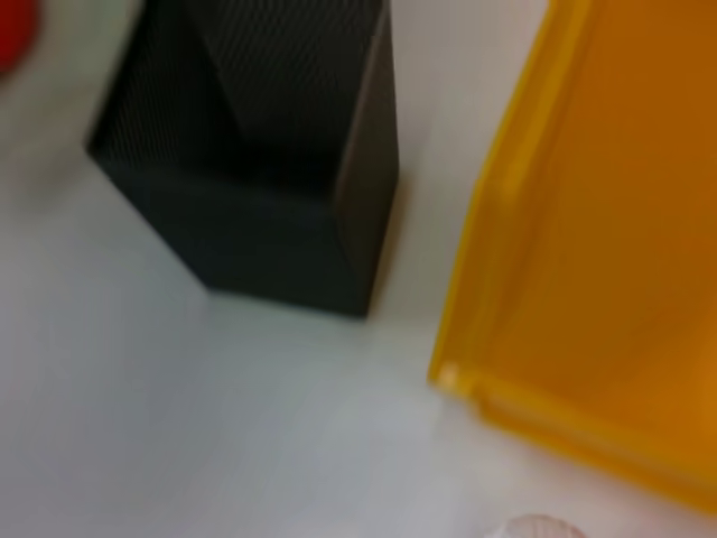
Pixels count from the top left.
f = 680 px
As far as I can tell, point (382, 46) is 19.8 centimeters from the camera.
As far as I can tell, the yellow bin wall at (583, 225) is 27.4 centimeters from the camera.
As far as I can tell, point (248, 272) is 25.1 centimeters from the camera.
The camera sees point (624, 237) at a depth of 27.1 centimeters.
Point (506, 483) is at a depth of 24.8 centimeters.
The camera is separated from point (673, 355) by 25.5 centimeters.
Point (683, 132) has a depth from the camera of 28.4 centimeters.
The vector from the yellow bin wall at (583, 225) to point (506, 483) has a length of 10.5 centimeters.
